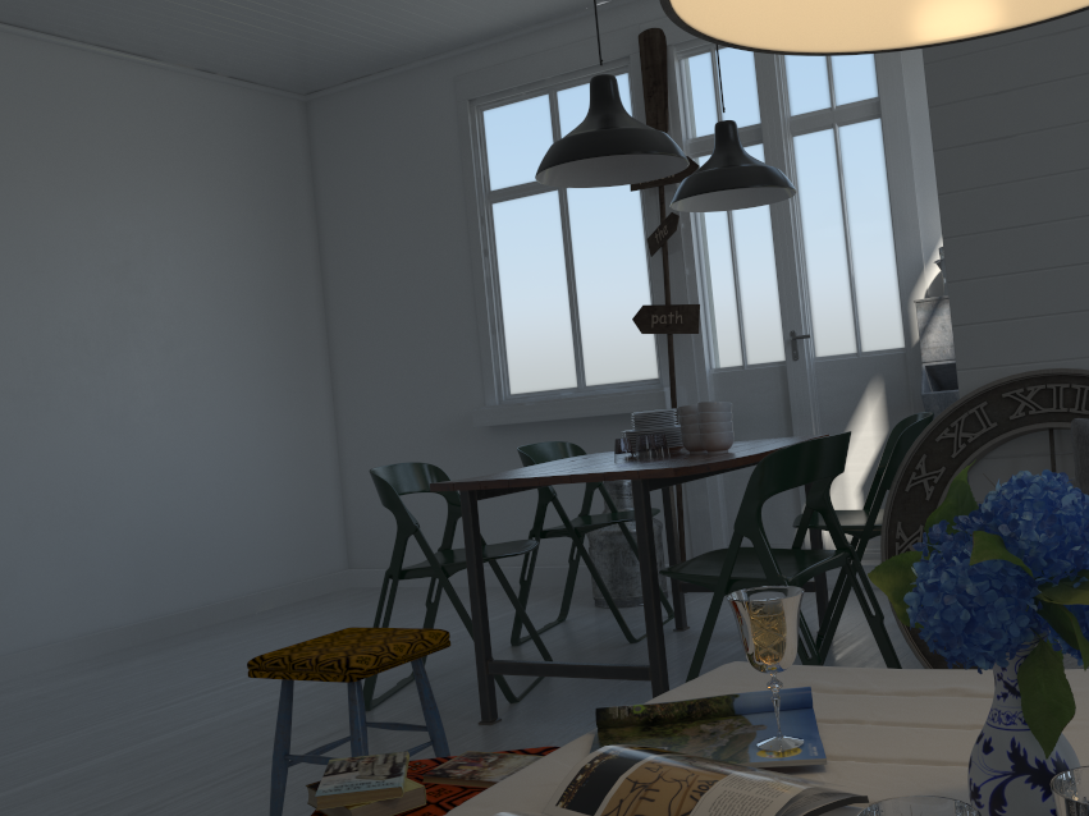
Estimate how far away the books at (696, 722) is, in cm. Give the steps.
Opposite edges: (600, 745), (817, 724)
Physical span ≈ 28.4 cm
Apparent span = √((817 - 600)² + (745 - 724)²) = 218 px
Focal length ≈ 1130 px
Depth = focal length · physical span / apparent span = 1130 · 28.4 / 218 = 147.2 cm
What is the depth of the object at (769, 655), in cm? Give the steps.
Opposite edges: (765, 585), (765, 753)
Physical span ≈ 21.2 cm
Apparent span = 753 - 585 = 168 px
Depth = focal length · physical span / apparent span = 1130 · 21.2 / 168 = 142.6 cm
